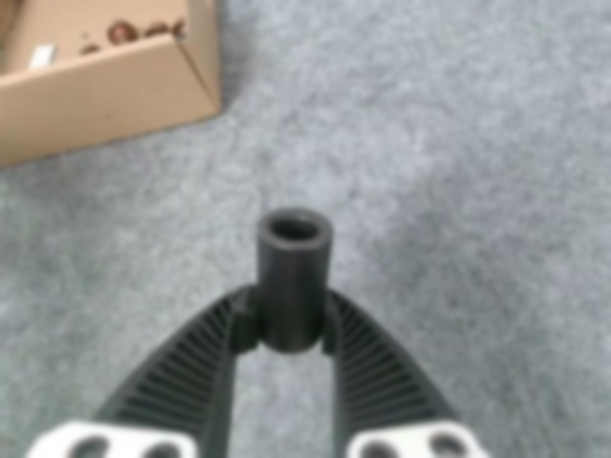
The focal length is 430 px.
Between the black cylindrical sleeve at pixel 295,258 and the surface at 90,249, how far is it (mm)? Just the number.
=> 205
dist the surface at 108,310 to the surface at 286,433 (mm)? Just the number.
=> 123
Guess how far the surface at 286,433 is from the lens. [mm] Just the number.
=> 207
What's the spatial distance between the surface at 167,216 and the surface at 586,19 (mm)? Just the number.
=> 290
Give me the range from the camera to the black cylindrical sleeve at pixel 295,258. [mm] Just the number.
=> 108
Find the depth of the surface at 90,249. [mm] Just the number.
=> 268
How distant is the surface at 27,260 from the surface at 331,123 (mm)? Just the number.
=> 210
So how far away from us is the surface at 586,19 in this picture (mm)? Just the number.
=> 271
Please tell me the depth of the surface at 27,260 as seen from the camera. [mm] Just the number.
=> 273
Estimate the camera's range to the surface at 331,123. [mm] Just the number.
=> 274
